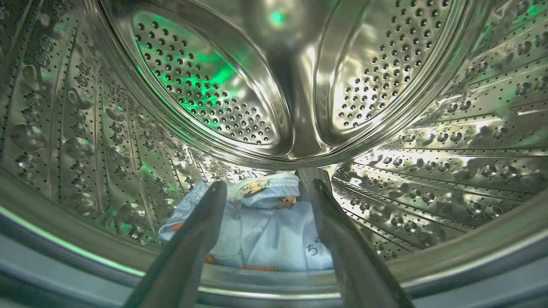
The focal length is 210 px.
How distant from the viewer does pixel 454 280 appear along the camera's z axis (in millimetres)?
112

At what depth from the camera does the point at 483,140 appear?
214mm

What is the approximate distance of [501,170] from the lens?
19.3 cm

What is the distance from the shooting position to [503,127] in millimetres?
202

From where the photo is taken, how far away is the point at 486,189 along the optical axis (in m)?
0.197

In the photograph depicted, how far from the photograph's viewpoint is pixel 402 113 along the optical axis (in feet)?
0.951

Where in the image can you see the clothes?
[260,226]

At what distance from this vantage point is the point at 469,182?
211 millimetres
